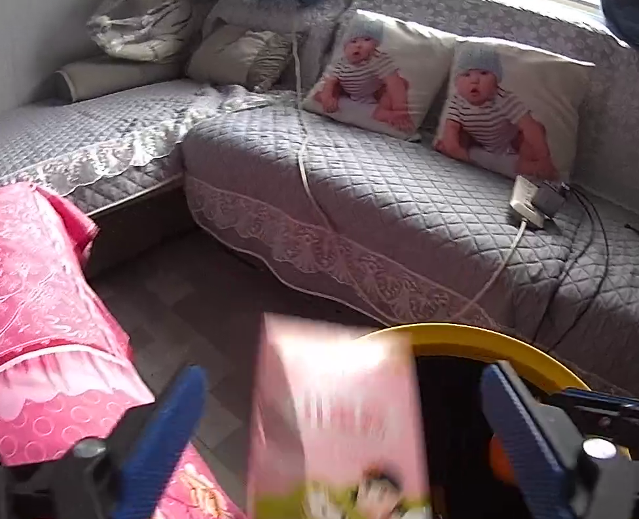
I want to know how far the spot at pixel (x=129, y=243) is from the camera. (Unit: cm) Estimated at 108.9 centimeters.
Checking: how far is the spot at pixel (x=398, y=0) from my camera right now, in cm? The camera is 116.2 centimeters from the spot at pixel (x=398, y=0).
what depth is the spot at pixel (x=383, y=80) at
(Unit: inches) Looks like 40.7 inches.
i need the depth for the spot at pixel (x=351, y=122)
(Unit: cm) Somewhere near 108.7 centimeters.
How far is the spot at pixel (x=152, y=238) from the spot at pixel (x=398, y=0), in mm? About 1129 millimeters, straight-line.
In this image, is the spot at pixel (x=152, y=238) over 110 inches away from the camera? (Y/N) N.
